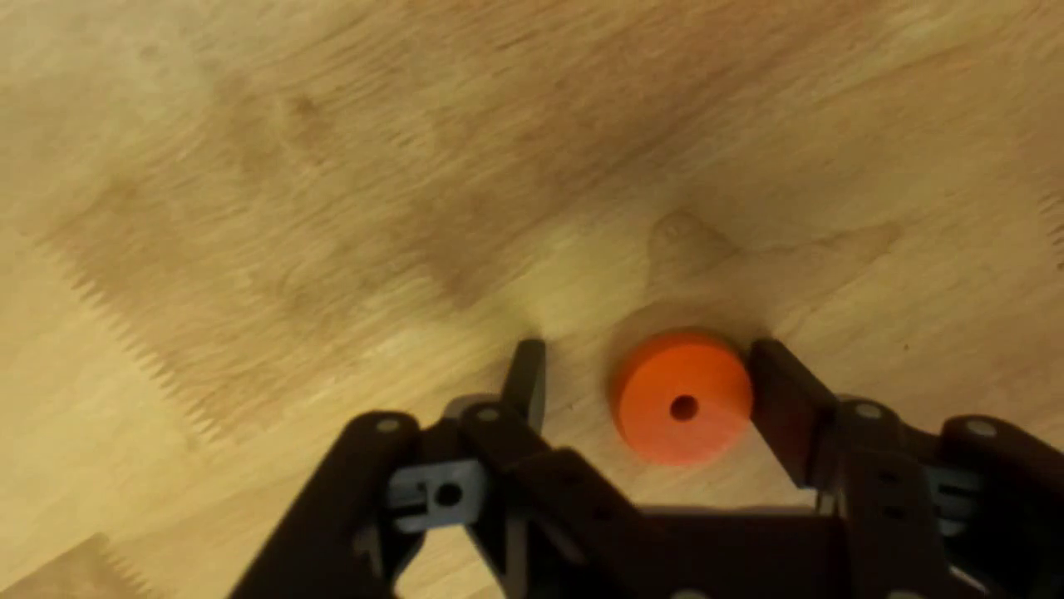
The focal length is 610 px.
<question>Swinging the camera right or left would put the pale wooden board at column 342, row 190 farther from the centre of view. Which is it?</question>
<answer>right</answer>
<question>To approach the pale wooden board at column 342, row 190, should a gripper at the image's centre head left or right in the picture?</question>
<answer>left</answer>
